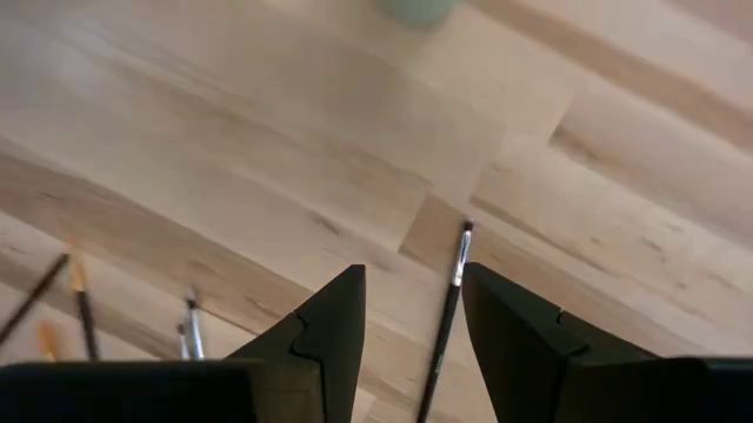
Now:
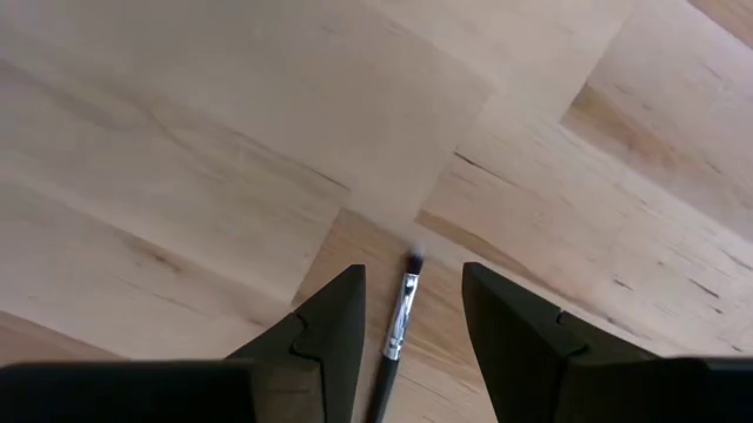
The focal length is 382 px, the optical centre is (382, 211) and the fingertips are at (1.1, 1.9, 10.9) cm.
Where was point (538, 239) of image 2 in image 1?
[541, 213]
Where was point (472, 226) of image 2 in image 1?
[501, 205]
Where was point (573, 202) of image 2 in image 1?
[560, 190]
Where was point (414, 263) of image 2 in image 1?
[468, 226]
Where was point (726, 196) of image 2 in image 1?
[655, 186]
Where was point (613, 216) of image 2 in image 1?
[586, 199]
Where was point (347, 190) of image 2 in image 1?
[431, 185]
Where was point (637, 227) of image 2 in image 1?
[601, 205]
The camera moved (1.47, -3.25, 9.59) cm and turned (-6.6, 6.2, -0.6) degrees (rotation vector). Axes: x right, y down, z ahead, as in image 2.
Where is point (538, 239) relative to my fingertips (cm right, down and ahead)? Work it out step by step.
In image 1: (541, 213)
Lens distortion: small
Without the rotation = (541, 213) rotated by (6.6, -6.2, 0.6) degrees = (495, 171)
Parallax in y = 171 - 239 = -68 px
Pixels from centre = 171 - 211 = -40 px
Depth = (focal length * move down - pixels from centre * move ahead) / parallax = (382 * (-3.25) - (-40) * 9.59) / (-68) = (-1241.5 - (-383.6)) / (-68) = -857.9 / (-68) = 12.6 cm
Right of the camera = (x - centre x) * depth / focal length = (538 - 382) * 12.6 / 382 = 5.1 cm
Down from the camera = (y - centre y) * depth / focal length = (239 - 211) * 12.6 / 382 = 0.9 cm
From the fingertips = (right, down, depth) - fingertips = (5.1, 0.9, 12.6) - (1.1, 1.9, 10.9) = (4.0, -1.0, 1.7) cm
Would the fingertips close on that exact spot? no
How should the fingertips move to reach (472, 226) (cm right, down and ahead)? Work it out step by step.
In image 1: (501, 205)
Lens distortion: small
Without the rotation = (501, 205) rotated by (6.6, -6.2, 0.6) degrees = (458, 162)
Parallax in y = 162 - 226 = -64 px
Pixels from centre = 162 - 211 = -49 px
Depth = (focal length * move down - pixels from centre * move ahead) / parallax = (382 * (-3.25) - (-49) * 9.59) / (-64) = (-1241.5 - (-469.91)) / (-64) = -771.59 / (-64) = 12.1 cm
Right of the camera = (x - centre x) * depth / focal length = (472 - 382) * 12.1 / 382 = 2.9 cm
Down from the camera = (y - centre y) * depth / focal length = (226 - 211) * 12.1 / 382 = 0.5 cm
From the fingertips = (right, down, depth) - fingertips = (2.9, 0.5, 12.1) - (1.1, 1.9, 10.9) = (1.8, -1.4, 1.2) cm
Would the fingertips close on that exact spot? no
